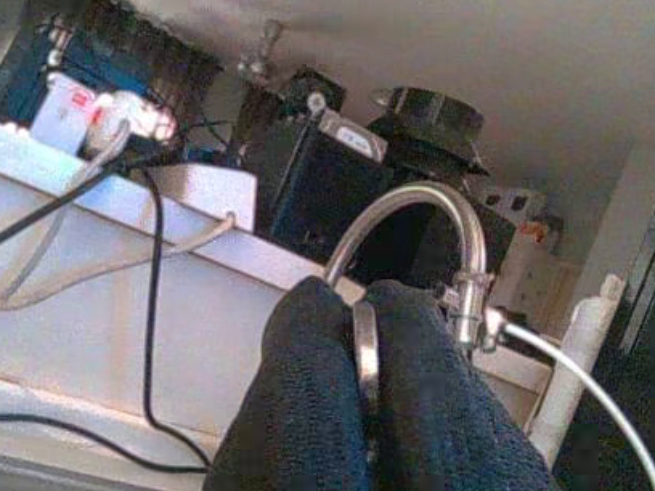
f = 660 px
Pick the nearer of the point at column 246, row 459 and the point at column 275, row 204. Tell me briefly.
Should be the point at column 246, row 459.
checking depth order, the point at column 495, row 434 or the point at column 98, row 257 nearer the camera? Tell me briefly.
That's the point at column 495, row 434.
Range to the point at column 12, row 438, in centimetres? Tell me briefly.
50.8 cm.
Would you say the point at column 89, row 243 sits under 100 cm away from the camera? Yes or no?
yes
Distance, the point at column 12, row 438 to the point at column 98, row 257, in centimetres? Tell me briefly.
Looks like 16.4 cm.
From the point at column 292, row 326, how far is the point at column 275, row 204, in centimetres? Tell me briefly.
Just about 64.5 cm.
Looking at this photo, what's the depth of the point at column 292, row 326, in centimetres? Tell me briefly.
It's roughly 8.4 cm from the lens.
